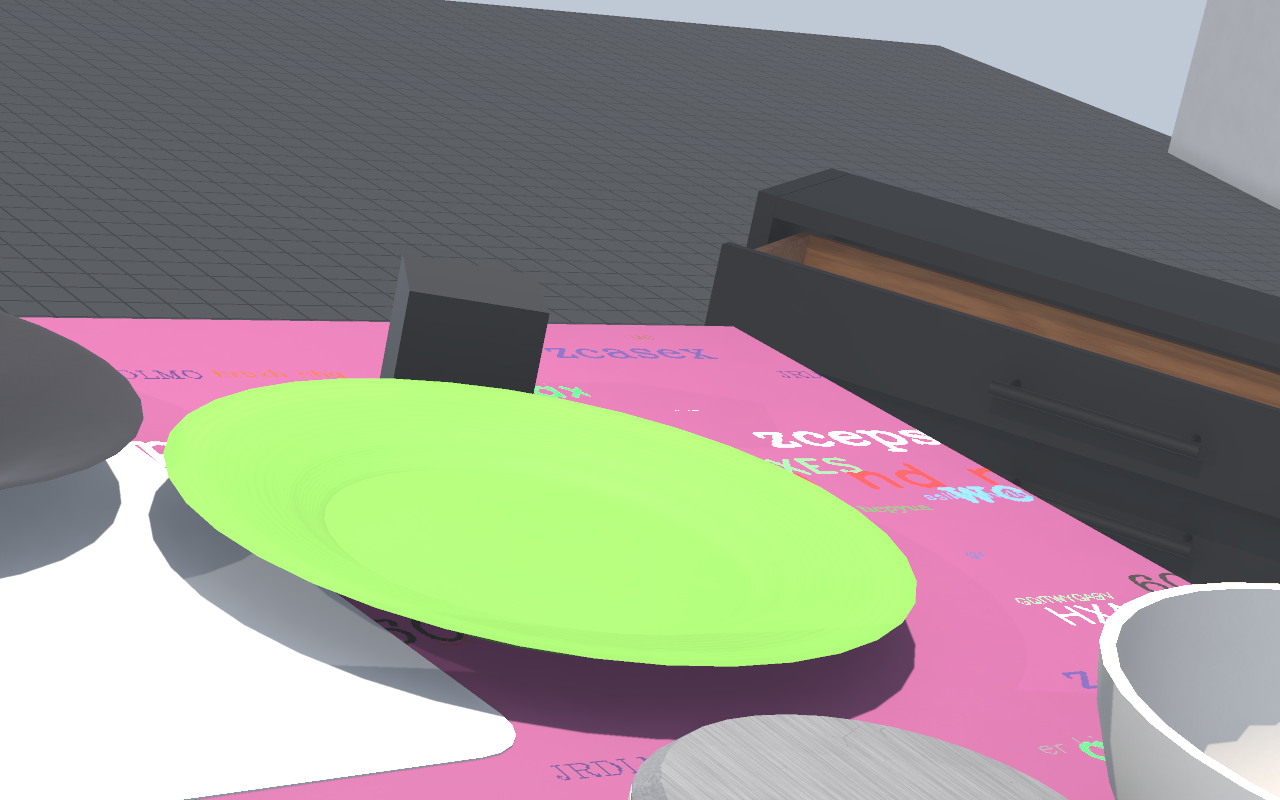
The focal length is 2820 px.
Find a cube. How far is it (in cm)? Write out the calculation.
Pixel: (465, 325)
Edges: (391, 316), (543, 340)
Size in the image = √((543 − 391)² + (340 − 316)²) = 154 px
Physical size ≈ 4.0 cm
Distance from the camera = focal length × physical size / size in the image = 2820 × 4.0 / 154 = 73.2 cm
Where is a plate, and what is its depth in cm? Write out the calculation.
Pixel: (540, 522)
Edges: (168, 438), (911, 607)
Size in the image = √((911 − 168)² + (607 − 438)²) = 762 px
Physical size ≈ 16.8 cm
Distance from the camera = focal length × physical size / size in the image = 2820 × 16.8 / 762 = 62.2 cm
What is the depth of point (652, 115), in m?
5.13
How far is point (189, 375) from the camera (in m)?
0.72
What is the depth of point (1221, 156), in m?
5.70
